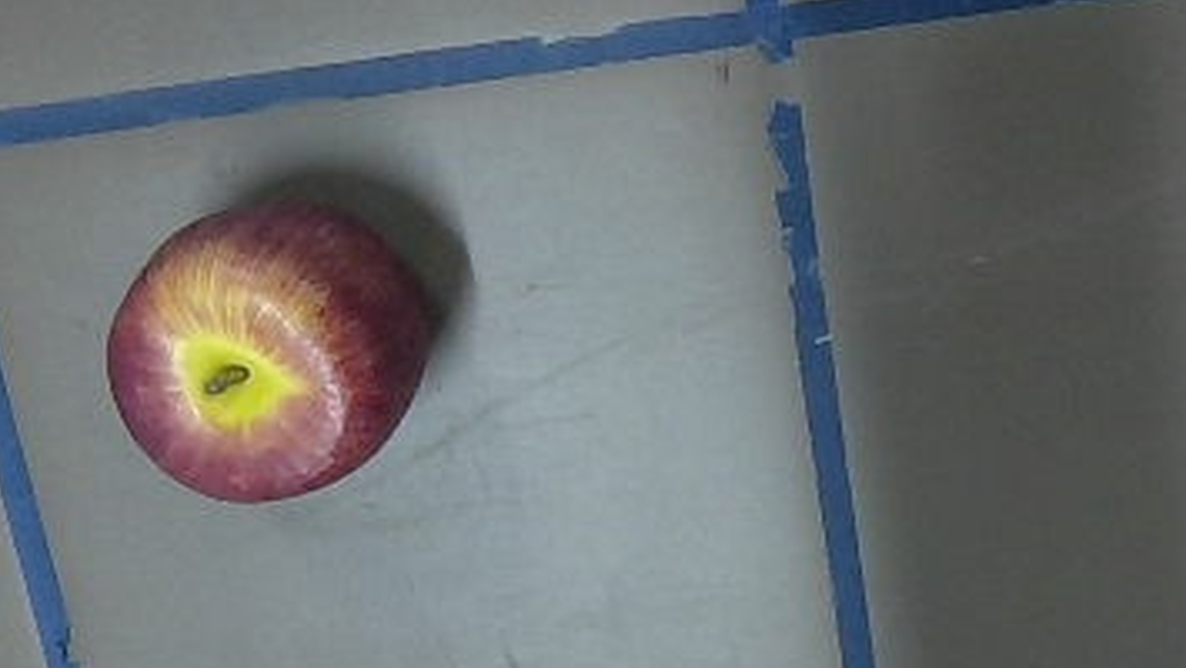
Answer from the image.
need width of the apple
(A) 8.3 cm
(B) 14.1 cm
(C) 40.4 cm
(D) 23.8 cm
A
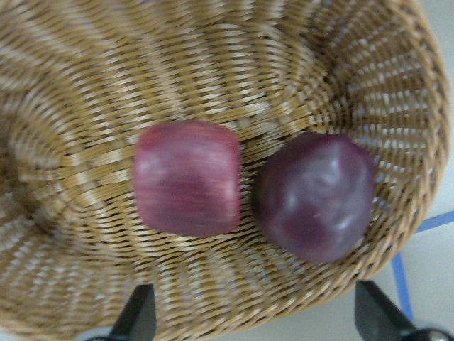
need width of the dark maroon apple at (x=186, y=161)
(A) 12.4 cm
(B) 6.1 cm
B
